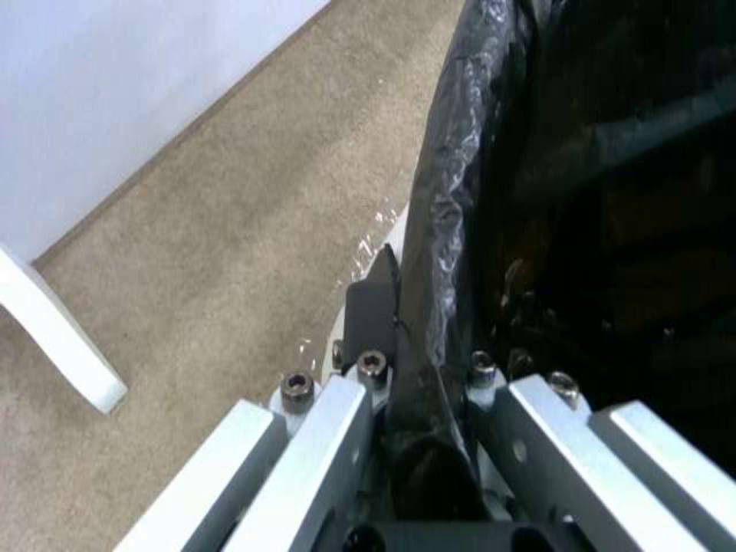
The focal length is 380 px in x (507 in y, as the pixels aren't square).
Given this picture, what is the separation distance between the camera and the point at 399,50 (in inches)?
22.58

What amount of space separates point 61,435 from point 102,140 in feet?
0.677

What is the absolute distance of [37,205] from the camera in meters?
0.332

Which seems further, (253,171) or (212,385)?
(253,171)

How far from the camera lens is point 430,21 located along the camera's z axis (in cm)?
60.5

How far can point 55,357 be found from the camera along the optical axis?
0.312 meters

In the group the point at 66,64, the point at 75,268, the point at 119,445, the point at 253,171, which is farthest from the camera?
the point at 253,171

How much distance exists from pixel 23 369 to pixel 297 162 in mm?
318

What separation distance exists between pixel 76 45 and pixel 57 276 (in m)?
0.182

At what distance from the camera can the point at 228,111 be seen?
1.579ft

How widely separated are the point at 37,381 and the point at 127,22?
0.847 feet

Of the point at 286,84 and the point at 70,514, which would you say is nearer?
the point at 70,514

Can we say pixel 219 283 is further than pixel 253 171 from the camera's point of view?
No

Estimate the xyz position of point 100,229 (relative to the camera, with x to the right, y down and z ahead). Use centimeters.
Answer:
(-28.9, -3.7, 40.1)

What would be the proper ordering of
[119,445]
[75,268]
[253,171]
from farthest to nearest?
[253,171]
[75,268]
[119,445]

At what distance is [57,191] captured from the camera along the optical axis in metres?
0.340

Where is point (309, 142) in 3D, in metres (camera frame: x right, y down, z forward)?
(-0.076, -0.131, 0.490)

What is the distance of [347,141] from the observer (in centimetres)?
50.2

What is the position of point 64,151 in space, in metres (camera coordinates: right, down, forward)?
(-0.269, -0.083, 0.329)

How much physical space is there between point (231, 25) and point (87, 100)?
0.162m

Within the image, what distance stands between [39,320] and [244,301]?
170 mm

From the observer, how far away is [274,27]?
0.478 metres

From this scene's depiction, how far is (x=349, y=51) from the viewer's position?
55.5 centimetres
